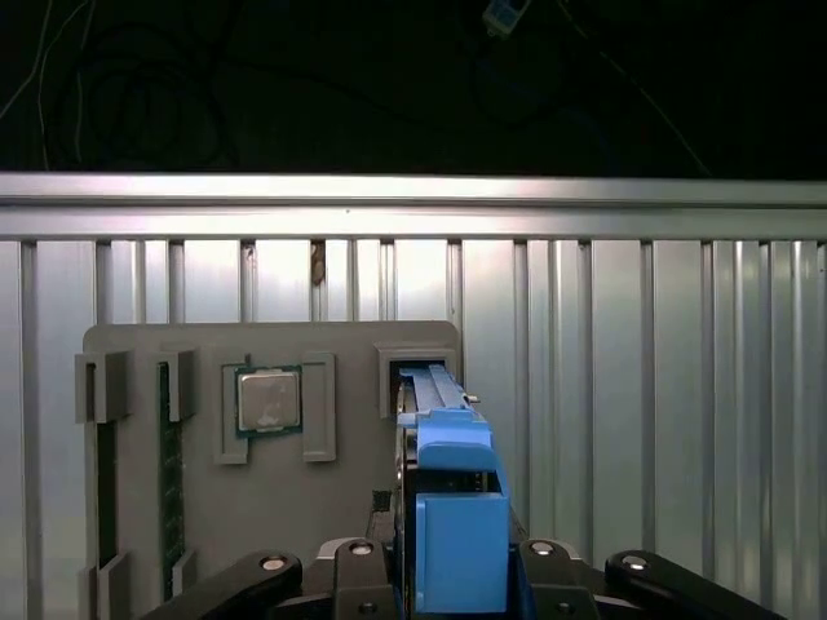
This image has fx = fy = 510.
which way does the processor need to move to get to the disk? left or right?
right
Okay, so there's the disk. Is the processor farther from the camera than that, or closer?
farther
Does the width of the processor exceed 5.8 cm? Yes or no?
No.
With respect to the camera, is the grey parts tray at [350, 505] moved farther or closer when it's brought to the disk?
closer
Ignoring horizontal offset, is the processor down or up from the grey parts tray at [350, 505] in the frame?
up
